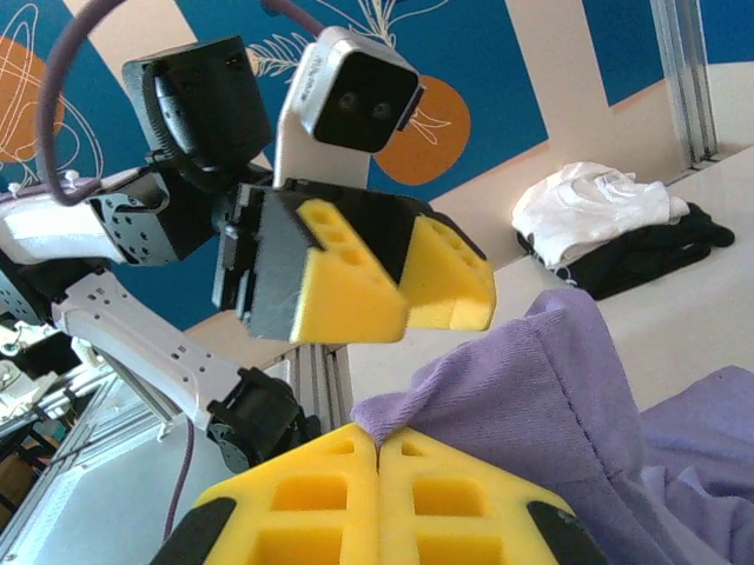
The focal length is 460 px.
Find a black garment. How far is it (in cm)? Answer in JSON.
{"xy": [645, 253], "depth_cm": 54.9}
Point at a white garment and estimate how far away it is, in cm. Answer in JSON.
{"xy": [584, 205], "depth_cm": 64.5}
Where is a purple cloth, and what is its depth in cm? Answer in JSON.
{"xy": [533, 399], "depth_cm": 9.9}
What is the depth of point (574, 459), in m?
0.100
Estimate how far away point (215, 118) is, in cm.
23.8
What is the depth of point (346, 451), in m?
0.080
